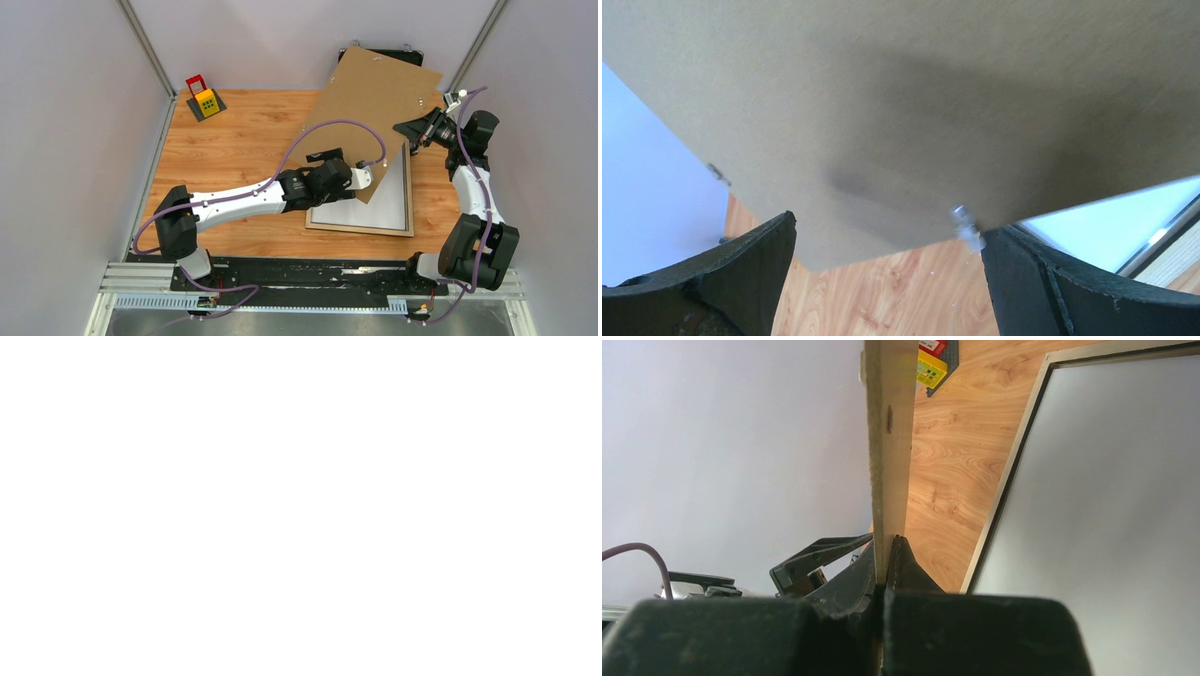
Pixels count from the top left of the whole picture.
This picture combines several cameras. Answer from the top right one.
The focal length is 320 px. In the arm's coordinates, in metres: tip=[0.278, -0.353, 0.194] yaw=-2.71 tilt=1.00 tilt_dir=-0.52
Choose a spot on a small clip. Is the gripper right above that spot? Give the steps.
Small clip: at (966, 224)
Going straight down, the gripper lands at: (905, 214)
Error right in the image ≈ 0.031 m
Error up in the image ≈ 0.001 m
Image right, in the arm's axes = (cos(yaw), sin(yaw)) = (cos(-2.71), sin(-2.71)) = (-0.908, -0.418)
Image up, in the arm's axes = (-sin(yaw), cos(yaw)) = (0.418, -0.908)
Move = error right × image right + error up × image up = 0.031 × (-0.908, -0.418) + 0.001 × (0.418, -0.908) = (-0.028, -0.014) m
Goal = tip + move = (0.278, -0.353) + (-0.028, -0.014) = (0.250, -0.367) m
Length of the move = √((-0.028)² + (-0.014)²) = 0.031 m
Lined up (within 0.02 m)? 0.031 ≥ 0.02, so no
